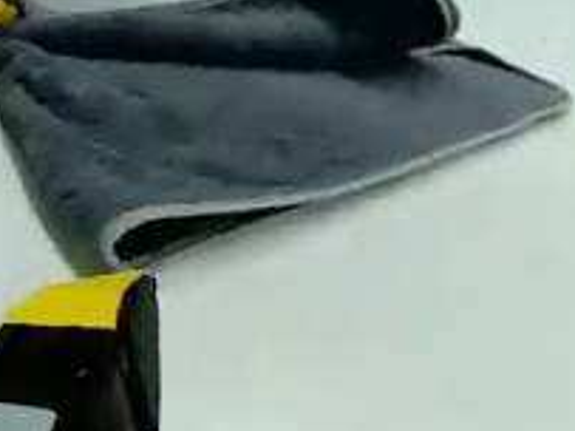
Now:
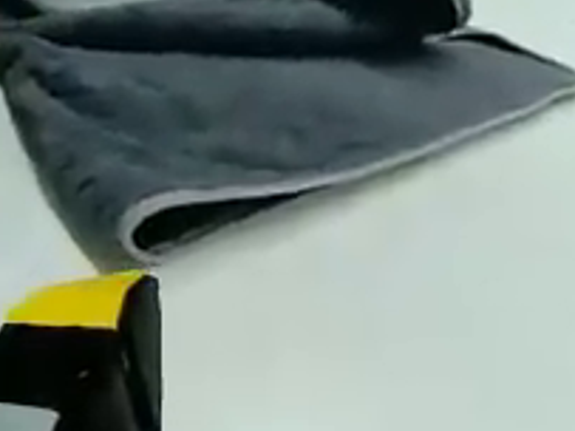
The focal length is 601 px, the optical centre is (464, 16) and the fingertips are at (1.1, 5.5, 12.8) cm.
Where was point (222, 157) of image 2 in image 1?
[204, 170]
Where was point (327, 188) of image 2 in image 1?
[310, 204]
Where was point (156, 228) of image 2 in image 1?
[137, 241]
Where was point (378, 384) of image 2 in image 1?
[363, 397]
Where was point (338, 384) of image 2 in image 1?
[324, 396]
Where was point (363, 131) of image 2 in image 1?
[347, 147]
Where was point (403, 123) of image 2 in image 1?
[387, 138]
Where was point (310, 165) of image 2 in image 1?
[293, 181]
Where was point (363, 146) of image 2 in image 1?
[347, 162]
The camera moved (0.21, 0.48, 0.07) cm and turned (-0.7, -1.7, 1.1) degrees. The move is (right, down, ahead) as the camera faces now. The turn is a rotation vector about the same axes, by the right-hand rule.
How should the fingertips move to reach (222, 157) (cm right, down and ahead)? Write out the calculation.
Same point in image 1: (204, 170)
Lens distortion: too large to triangulate
Depth ≈ 25.1 cm
Right of the camera ≈ -10.9 cm
Down from the camera ≈ 6.4 cm
From the fingertips = (right, down, depth) - fingertips = (-10.9, 6.4, 25.1) - (1.1, 5.5, 12.8) = (-12.0, 0.9, 12.3) cm
Would closing now pinch that exact spot? no
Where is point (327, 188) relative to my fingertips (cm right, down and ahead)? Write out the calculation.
Same point in image 1: (310, 204)
Lens distortion: too large to triangulate
Depth ≈ 27.7 cm
Right of the camera ≈ -6.6 cm
Down from the camera ≈ 8.3 cm
From the fingertips = (right, down, depth) - fingertips = (-6.6, 8.3, 27.7) - (1.1, 5.5, 12.8) = (-7.7, 2.8, 14.9) cm
Would closing now pinch that exact spot? no
